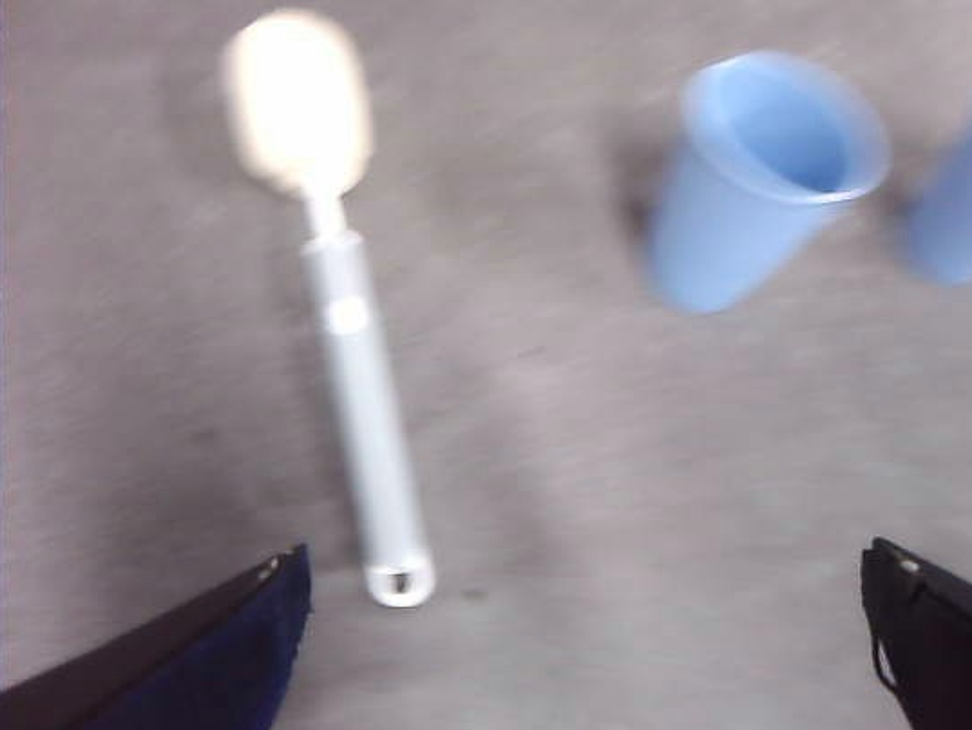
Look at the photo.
<question>What is the remaining forward travel for the fingers to reach the handle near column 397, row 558 (centimetres)? Answer in a sentence.</question>
<answer>The forward distance from the fingertips along the approach axis to the handle is 16.8 centimetres.</answer>
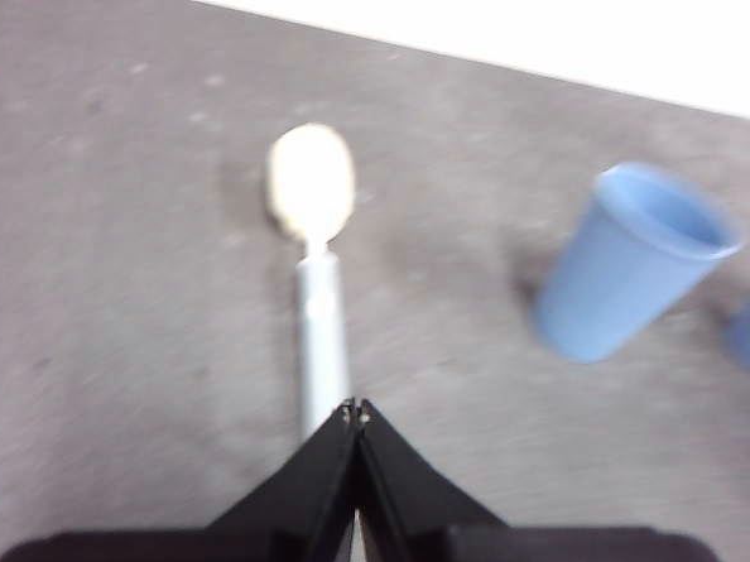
<question>What is the remaining forward travel for the fingers to reach the handle (centimetres)? Answer in a sentence.</question>
<answer>The forward distance from the fingertips along the approach axis to the handle is 16.0 centimetres.</answer>
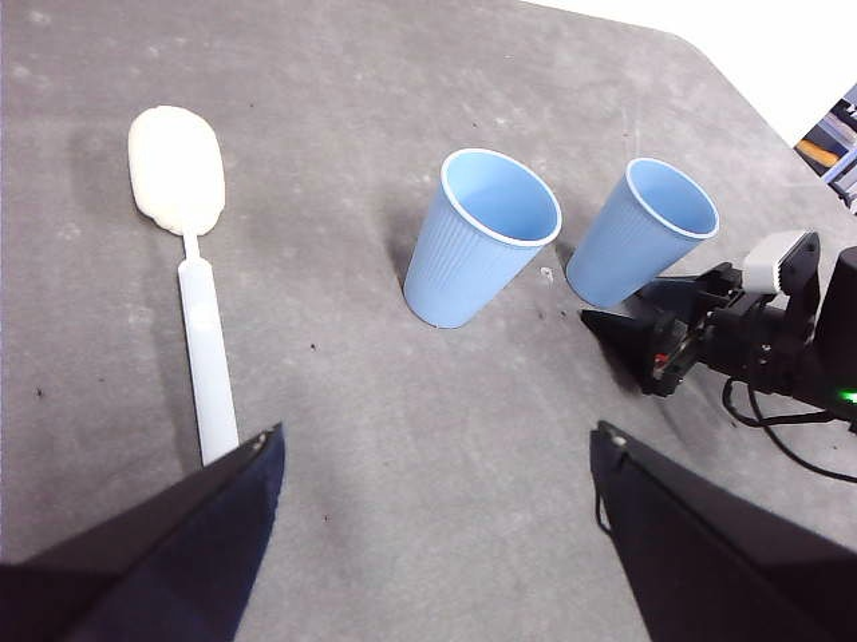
<question>What is the remaining forward travel for the fingers to reach the handle (centimetres)? Answer in a sentence.</question>
<answer>The forward distance from the fingertips along the approach axis to the handle is 18.3 centimetres.</answer>
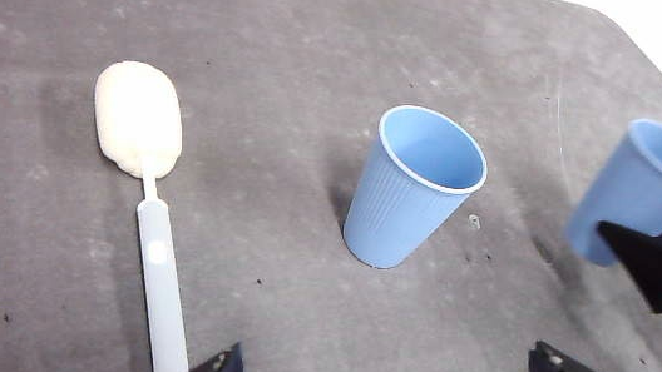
<question>What is the remaining forward travel for the fingers to reach the cup near column 393, row 226 (centimetres)? Answer in a sentence.</question>
<answer>The forward distance from the fingertips along the approach axis to the cup near column 393, row 226 is 27.0 centimetres.</answer>
